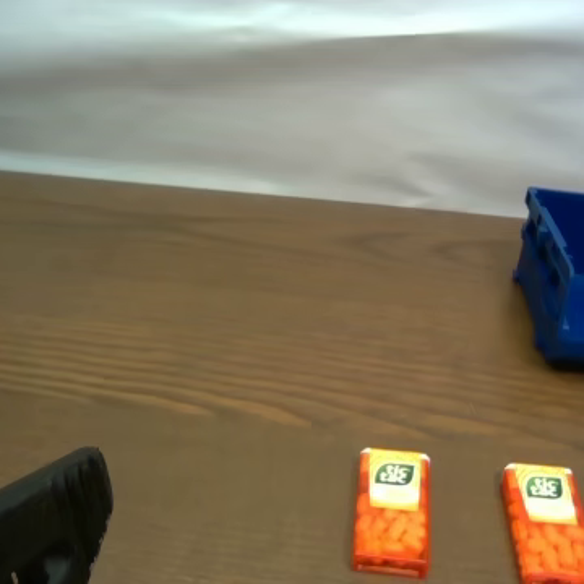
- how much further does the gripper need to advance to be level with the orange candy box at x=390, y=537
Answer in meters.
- Looks like 0.105 meters.
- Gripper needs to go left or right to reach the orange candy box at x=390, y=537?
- right
